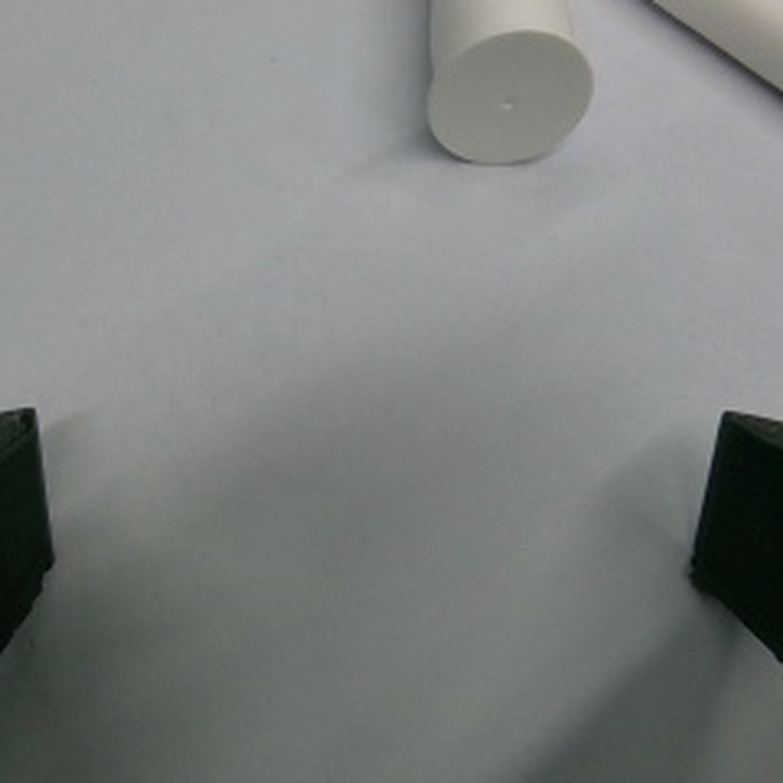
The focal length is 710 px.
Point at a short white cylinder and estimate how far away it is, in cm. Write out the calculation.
Location: (513, 73)
Endpoints: (435, 81), (592, 81)
Size in pixels = 592 - 435 = 157 px
True size: about 2.5 cm
Distance = focal length * true size / size in pixels = 710 * 2.5 / 157 = 11.3 cm
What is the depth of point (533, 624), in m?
0.093
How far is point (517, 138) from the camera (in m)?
0.123
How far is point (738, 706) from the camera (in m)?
0.088
